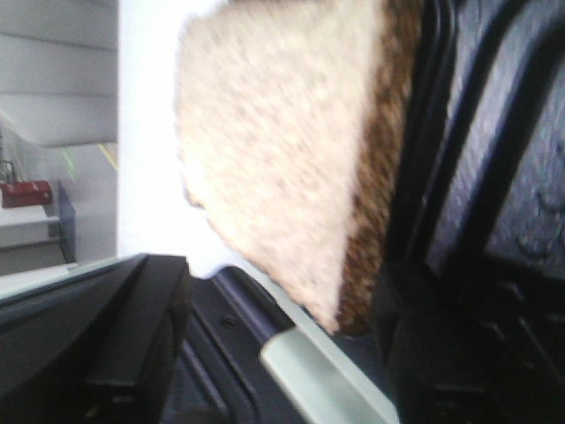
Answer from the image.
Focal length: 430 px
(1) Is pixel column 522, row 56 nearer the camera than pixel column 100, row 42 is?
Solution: Yes.
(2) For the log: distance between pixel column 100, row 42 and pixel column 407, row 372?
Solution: approx 1.263 meters
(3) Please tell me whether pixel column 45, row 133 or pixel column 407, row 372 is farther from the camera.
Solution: My answer is pixel column 45, row 133.
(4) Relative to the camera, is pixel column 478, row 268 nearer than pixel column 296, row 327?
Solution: Yes.
